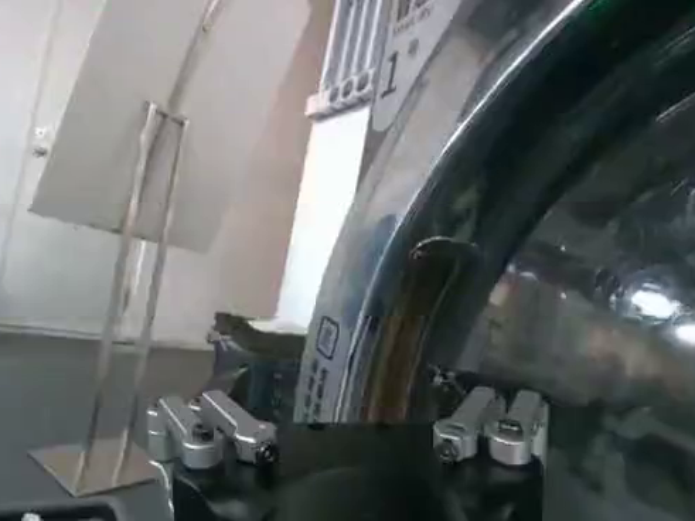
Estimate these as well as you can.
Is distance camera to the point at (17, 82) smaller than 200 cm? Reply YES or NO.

NO

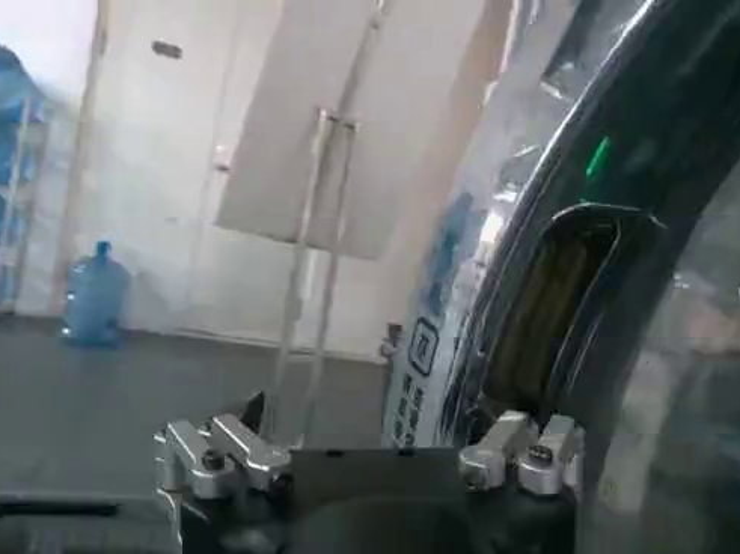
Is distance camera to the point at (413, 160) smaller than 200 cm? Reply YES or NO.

YES

